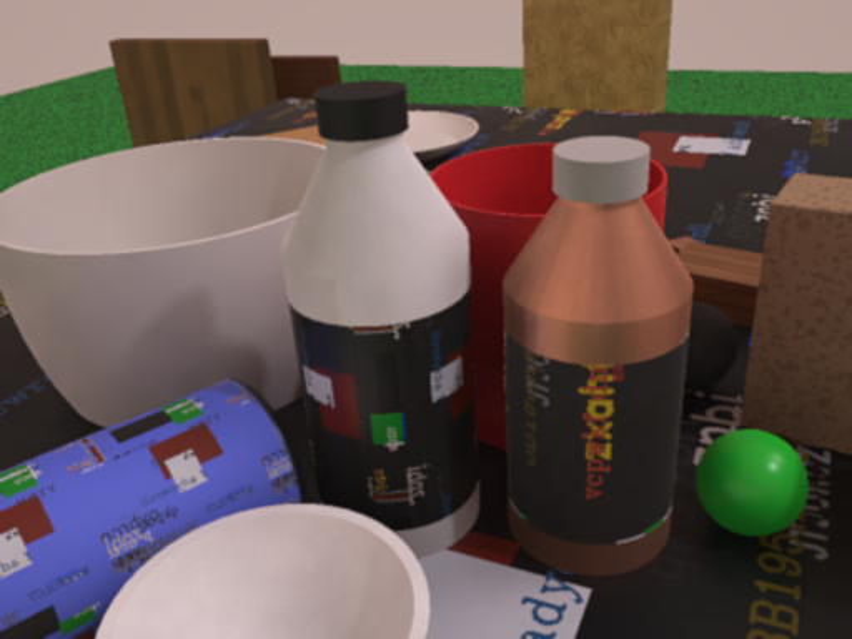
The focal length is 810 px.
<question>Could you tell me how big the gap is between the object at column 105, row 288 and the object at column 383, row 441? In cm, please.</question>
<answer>5.4</answer>
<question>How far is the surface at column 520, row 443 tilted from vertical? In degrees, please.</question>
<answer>0</answer>
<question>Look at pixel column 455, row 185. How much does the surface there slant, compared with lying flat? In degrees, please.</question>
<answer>90</answer>
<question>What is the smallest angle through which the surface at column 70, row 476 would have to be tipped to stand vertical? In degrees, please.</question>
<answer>76</answer>
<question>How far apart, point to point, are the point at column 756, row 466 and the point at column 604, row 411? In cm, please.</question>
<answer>7.0</answer>
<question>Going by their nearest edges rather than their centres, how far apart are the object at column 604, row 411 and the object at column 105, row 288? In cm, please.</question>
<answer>11.9</answer>
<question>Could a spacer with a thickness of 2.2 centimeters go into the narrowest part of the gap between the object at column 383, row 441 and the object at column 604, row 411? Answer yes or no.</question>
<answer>No</answer>
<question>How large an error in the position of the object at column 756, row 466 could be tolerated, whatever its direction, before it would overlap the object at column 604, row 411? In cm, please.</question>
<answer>0.9</answer>
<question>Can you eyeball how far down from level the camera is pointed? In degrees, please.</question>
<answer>27</answer>
